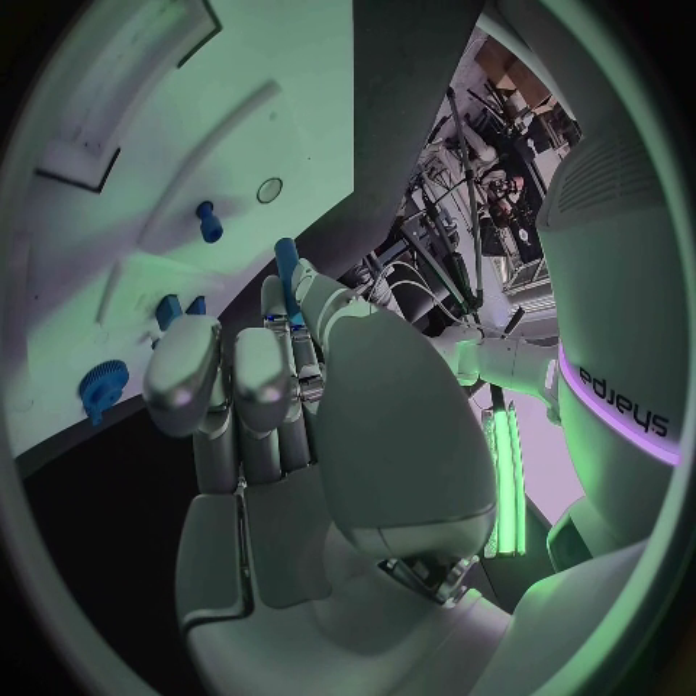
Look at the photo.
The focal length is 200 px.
Please determine how far apart the surface at column 213, row 212 and the surface at column 225, row 255 are. Report lengths in millimetres. Answer in JSON.
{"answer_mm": 54}
Of the surface at column 224, row 216 and the surface at column 225, row 255, which sits deeper in the scene? Answer in JSON.
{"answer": "surface at column 225, row 255"}
quick q: the surface at column 203, row 300 under 99 mm from the cam? Answer in JSON.
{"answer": false}
Tell me the distance from the camera to the surface at column 347, row 213. Report lengths in millimetres. Answer in JSON.
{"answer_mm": 274}
I need to know if the surface at column 324, row 193 is closer than 300 mm to the camera. Answer in JSON.
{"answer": true}
How far back from the lens is the surface at column 213, row 212? Report lengths in millimetres. Answer in JSON.
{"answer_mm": 105}
Estimate the real-world distance between the surface at column 347, row 213 and the surface at column 187, row 192. Report lengths in millimetres. Answer in JSON.
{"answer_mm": 238}
Depth of the surface at column 187, row 192 from the viewer? Report lengths in millimetres. Answer in JSON.
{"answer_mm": 77}
